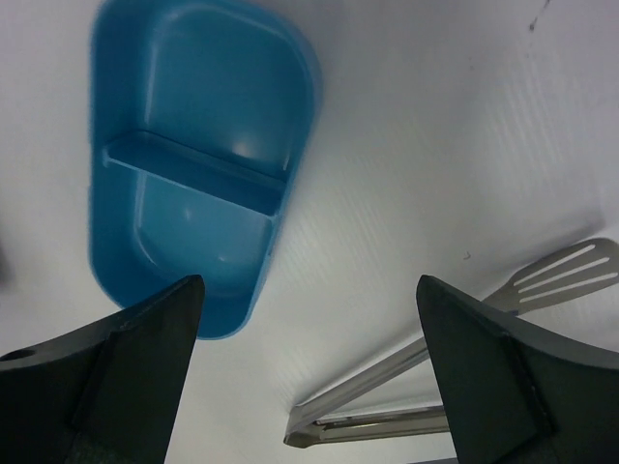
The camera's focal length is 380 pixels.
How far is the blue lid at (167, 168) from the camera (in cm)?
19.9
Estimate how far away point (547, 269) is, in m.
0.218
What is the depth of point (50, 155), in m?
0.241
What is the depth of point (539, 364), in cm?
7.1
